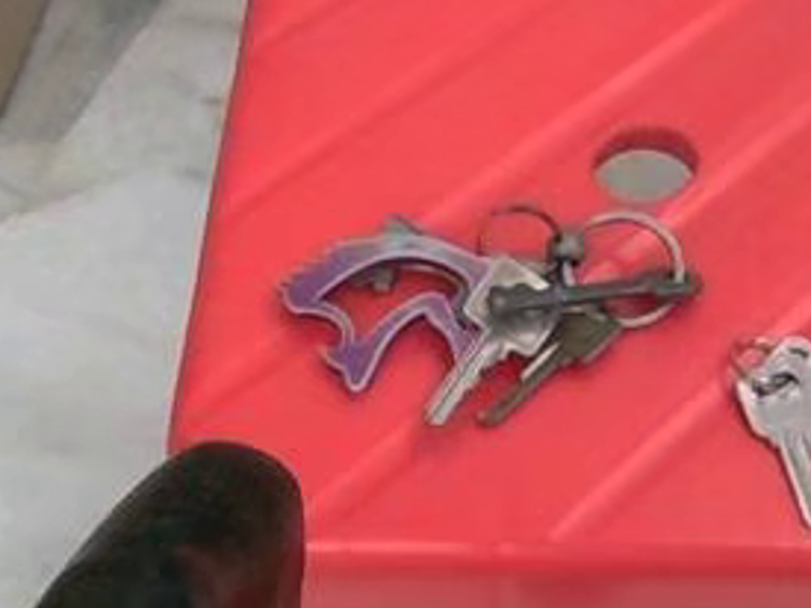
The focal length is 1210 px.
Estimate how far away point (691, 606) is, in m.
0.306
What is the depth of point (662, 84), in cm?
37.2
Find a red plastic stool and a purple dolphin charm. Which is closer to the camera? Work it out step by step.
Red plastic stool: pixel (449, 51), depth ≈ 37.8 cm
Purple dolphin charm: pixel (402, 243), depth ≈ 32.3 cm
Depths: 32.3 < 37.8
Answer: purple dolphin charm
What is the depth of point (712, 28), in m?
0.385
